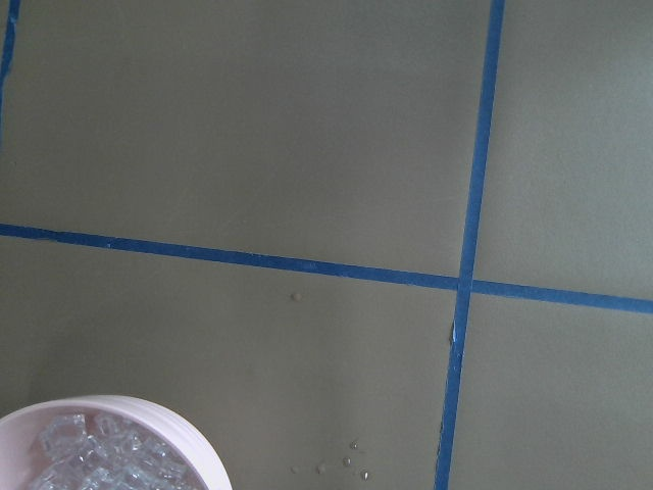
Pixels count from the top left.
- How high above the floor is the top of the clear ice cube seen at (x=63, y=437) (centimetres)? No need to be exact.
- 4 centimetres.
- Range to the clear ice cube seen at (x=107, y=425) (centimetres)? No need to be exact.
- 34 centimetres.
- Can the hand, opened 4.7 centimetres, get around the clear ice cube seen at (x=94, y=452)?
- Yep.
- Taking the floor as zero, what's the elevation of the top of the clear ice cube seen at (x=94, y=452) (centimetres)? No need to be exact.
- 5 centimetres.
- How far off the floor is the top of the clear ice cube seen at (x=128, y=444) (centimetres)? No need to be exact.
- 4 centimetres.
